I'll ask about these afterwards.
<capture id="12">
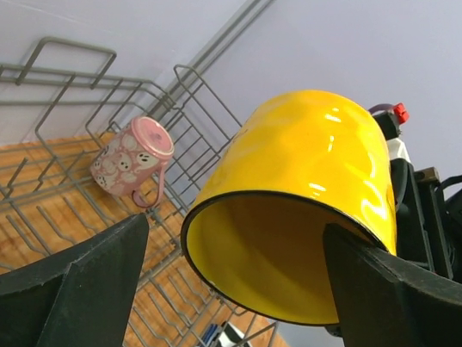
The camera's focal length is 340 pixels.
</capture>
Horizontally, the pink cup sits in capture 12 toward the left.
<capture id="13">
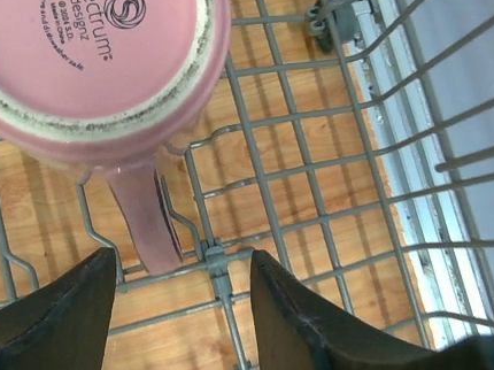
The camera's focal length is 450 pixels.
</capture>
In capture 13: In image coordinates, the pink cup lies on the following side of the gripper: left.
